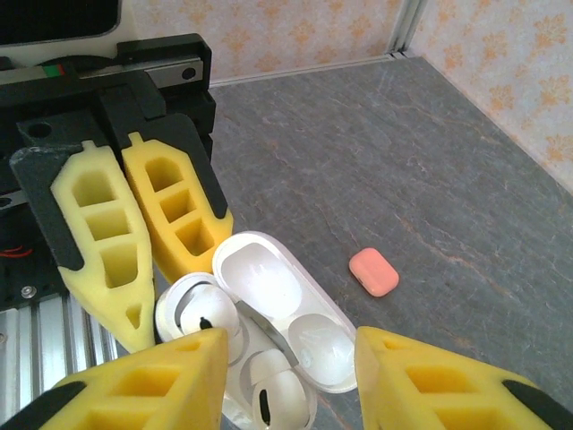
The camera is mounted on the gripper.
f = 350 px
Query: How far is the grey stone-patterned table at pixel (466, 161) from me, looking through this camera?
[a] 123 cm
[b] 59 cm
Result: b
Query: camera to the closed coral-pink case at pixel (373, 271) longer than camera to the spot at (279, 73)?
[a] No
[b] Yes
Result: a
Query: Give the depth of the spot at (59, 290) relative to the camera.
[a] 38 cm
[b] 76 cm
Result: a
Query: Is the distance from the camera to the spot at (209, 341) greater than the distance to the spot at (305, 271)?
[a] Yes
[b] No
Result: b
Query: What is the distance between the camera and the spot at (42, 208)?
[a] 3 cm
[b] 10 cm
[c] 5 cm
Result: b
Query: Give the depth of the spot at (377, 112) relative to the camera.
[a] 64 cm
[b] 33 cm
Result: a
